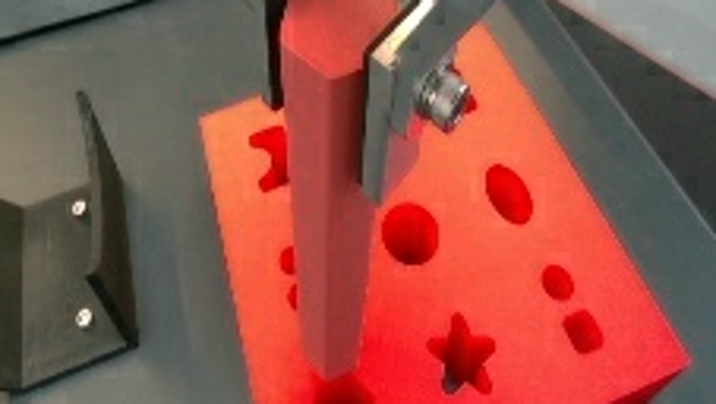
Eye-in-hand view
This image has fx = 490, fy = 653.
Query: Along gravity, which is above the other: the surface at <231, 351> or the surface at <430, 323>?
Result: The surface at <430, 323>
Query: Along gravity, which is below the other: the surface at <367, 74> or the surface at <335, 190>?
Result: The surface at <335, 190>
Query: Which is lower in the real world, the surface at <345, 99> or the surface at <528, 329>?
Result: The surface at <528, 329>
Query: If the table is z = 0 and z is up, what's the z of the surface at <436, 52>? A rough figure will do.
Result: About 23cm
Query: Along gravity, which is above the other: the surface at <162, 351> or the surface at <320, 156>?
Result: The surface at <320, 156>
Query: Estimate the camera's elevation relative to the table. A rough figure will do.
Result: About 31cm
